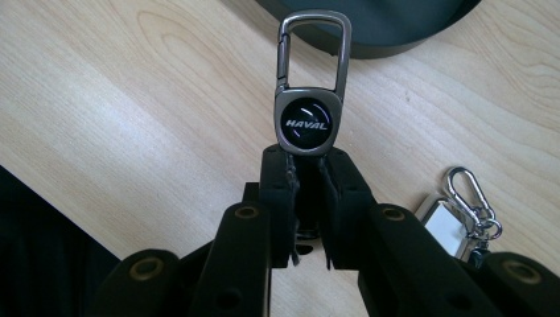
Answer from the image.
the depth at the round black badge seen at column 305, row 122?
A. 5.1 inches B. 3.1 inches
B
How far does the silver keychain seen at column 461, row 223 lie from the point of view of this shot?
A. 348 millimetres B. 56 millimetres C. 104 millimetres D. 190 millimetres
D
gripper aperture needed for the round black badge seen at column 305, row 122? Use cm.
1.4 centimetres
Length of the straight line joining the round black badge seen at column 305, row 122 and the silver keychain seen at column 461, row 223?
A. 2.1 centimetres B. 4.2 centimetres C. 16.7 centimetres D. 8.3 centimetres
C
